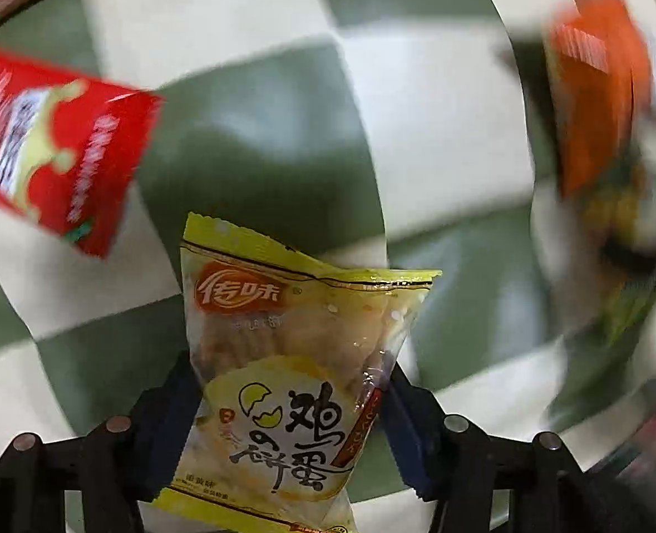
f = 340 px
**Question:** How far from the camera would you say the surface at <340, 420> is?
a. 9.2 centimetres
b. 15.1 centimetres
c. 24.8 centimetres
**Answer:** a. 9.2 centimetres

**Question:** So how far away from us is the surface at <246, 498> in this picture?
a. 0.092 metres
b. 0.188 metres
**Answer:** a. 0.092 metres

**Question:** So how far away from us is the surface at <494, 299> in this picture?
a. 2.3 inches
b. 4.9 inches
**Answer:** b. 4.9 inches

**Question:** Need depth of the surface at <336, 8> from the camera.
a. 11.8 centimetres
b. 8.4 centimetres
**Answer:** b. 8.4 centimetres

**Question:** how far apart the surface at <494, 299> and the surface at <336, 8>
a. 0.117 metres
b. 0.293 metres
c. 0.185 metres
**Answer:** a. 0.117 metres

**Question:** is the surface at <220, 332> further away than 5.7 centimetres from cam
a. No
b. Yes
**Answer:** b. Yes

